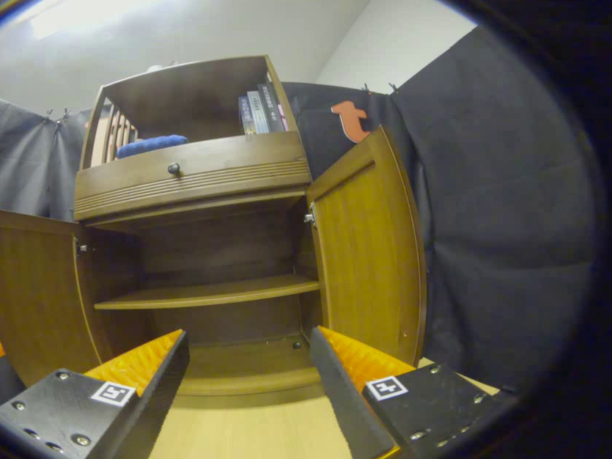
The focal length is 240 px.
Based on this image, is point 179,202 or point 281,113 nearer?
point 179,202

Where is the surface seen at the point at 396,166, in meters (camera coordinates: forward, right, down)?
(0.224, 0.096, -0.072)

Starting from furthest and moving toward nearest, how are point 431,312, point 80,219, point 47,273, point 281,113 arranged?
point 431,312 > point 281,113 > point 80,219 > point 47,273

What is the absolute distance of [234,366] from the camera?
59.9 centimetres

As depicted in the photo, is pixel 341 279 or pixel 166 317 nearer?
pixel 341 279

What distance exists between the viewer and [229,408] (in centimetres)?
42.4

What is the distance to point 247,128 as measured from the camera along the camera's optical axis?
25.07 inches

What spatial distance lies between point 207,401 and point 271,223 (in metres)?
0.704

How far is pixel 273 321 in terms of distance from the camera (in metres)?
0.825

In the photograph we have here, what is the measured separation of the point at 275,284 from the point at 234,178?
0.318 metres

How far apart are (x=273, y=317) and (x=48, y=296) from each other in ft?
2.426

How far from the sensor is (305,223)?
23.32 inches

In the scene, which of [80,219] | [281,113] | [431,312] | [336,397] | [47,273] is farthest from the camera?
[431,312]

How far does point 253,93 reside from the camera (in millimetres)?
655

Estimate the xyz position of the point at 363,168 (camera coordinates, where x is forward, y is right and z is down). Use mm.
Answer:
(285, 75, -86)

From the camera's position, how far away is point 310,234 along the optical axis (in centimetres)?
56.8

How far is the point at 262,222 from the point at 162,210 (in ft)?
1.433

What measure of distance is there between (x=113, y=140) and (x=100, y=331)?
27.59 inches

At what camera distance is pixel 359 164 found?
289 mm

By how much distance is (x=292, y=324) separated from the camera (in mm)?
848

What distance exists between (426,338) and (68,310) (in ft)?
4.656

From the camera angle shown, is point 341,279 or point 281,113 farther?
point 281,113

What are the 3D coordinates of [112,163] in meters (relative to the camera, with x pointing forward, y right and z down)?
(0.387, -0.430, -0.184)
